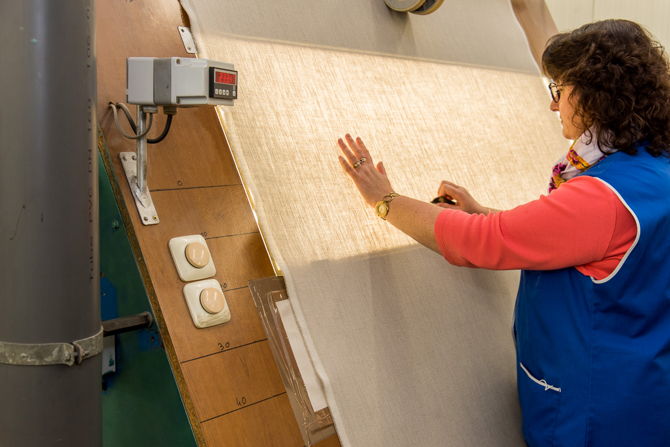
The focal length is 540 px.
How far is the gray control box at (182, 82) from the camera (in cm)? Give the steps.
Endpoints: (126, 81), (237, 81)
Physical span ≈ 18.6 cm
Span in the image = 237 - 126 = 111 px
Distance = focal length × physical span / span in the image = 540 × 18.6 / 111 = 90.5 cm
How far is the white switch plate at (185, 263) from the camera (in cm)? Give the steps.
Endpoints: (184, 236), (199, 279)
Physical span ≈ 8.6 cm
Span in the image = √((199 - 184)² + (279 - 236)²) = 46 px
Distance = focal length × physical span / span in the image = 540 × 8.6 / 46 = 101.0 cm
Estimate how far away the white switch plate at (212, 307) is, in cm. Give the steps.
Endpoints: (198, 280), (213, 325)
Physical span ≈ 8.7 cm
Span in the image = √((213 - 198)² + (325 - 280)²) = 47 px
Distance = focal length × physical span / span in the image = 540 × 8.7 / 47 = 100.0 cm
